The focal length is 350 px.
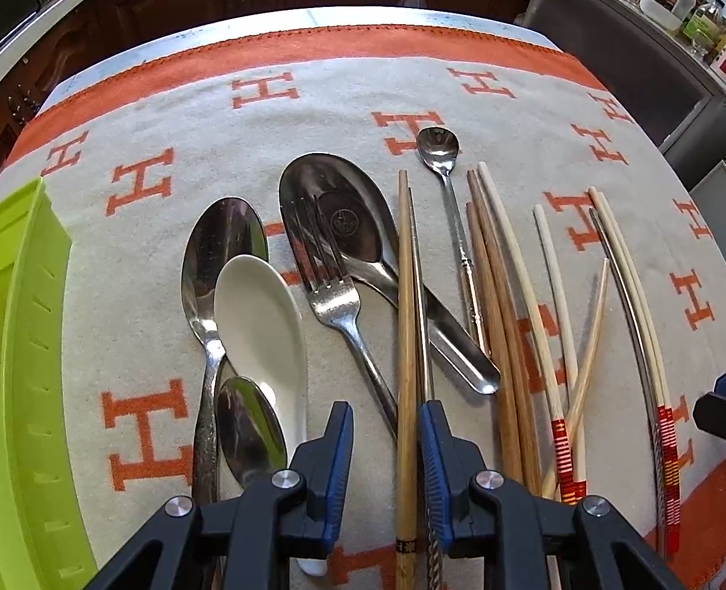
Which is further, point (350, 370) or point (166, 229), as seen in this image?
point (166, 229)

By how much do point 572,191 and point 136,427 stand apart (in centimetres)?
28.2

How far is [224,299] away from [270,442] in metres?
0.06

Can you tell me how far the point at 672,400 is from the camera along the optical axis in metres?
0.14

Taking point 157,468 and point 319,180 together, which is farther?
point 319,180

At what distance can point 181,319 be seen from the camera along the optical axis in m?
0.14

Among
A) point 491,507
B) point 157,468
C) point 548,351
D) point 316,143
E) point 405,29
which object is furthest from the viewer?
point 405,29

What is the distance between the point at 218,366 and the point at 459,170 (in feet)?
0.55

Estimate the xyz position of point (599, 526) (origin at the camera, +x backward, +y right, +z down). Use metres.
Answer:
(-0.050, 0.050, 0.048)

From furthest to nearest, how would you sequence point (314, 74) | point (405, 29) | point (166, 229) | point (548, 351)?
point (405, 29), point (314, 74), point (166, 229), point (548, 351)

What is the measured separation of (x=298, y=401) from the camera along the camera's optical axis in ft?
0.43

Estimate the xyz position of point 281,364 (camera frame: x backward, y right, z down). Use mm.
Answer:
(-133, -32, 27)

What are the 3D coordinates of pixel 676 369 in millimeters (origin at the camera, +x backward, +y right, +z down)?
(-152, 196, 41)

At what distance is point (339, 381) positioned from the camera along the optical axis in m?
0.14

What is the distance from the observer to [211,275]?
0.446 ft

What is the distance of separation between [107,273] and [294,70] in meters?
0.20

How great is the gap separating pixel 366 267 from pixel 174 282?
0.09 m

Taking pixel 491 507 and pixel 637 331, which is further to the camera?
pixel 637 331

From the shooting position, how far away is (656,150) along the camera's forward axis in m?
0.26

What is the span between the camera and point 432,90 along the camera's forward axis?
232mm

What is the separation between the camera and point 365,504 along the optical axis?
0.12m

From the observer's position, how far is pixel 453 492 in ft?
0.23

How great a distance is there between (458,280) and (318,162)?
0.09 meters
